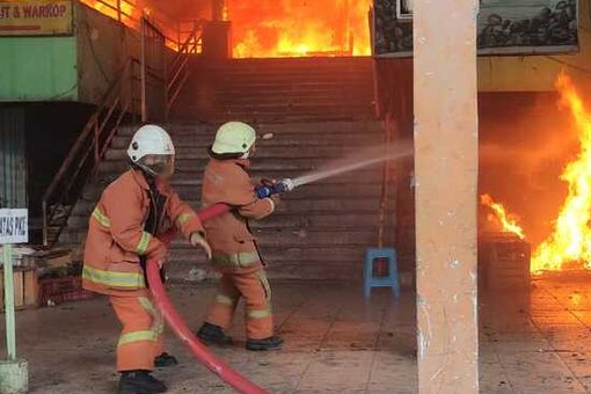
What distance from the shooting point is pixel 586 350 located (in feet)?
20.4

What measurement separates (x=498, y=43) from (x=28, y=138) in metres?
8.77

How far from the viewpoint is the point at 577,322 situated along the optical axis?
7354 millimetres

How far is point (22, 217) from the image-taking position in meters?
5.40

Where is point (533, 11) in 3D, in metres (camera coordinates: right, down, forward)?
(2.51, -1.96, 7.84)

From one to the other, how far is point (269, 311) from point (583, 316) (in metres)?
3.32

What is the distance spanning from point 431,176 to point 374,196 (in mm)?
7600

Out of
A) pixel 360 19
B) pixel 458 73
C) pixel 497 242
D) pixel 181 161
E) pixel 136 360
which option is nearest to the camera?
pixel 458 73

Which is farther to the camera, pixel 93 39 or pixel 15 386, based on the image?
pixel 93 39

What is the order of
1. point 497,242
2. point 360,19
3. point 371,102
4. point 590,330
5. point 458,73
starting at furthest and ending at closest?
point 360,19, point 371,102, point 497,242, point 590,330, point 458,73

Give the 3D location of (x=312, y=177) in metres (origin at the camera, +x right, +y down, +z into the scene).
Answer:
(0.17, -0.19, 7.37)

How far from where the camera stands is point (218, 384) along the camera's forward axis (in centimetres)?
573

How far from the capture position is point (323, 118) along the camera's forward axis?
45.6 feet

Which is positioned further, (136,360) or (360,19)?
(360,19)

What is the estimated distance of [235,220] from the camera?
261 inches

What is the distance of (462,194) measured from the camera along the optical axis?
149 inches

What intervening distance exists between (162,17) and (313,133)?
1099 centimetres

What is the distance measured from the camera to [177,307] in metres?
8.71

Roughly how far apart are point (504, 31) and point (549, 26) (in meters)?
0.47

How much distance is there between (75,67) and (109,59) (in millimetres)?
1429

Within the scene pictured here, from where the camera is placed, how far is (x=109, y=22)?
14.2 m

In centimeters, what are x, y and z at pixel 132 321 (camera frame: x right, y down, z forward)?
(-115, 88, 543)
